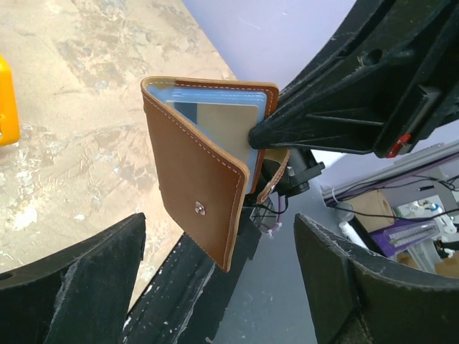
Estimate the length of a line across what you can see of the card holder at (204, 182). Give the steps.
Physical size ≈ 8.8 cm
Edges: (158, 179), (288, 156)
Size in the image = √((288 - 158)² + (179 - 156)²) = 132 px
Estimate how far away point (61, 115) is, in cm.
32.3
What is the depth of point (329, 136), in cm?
18.2
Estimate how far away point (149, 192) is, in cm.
37.4
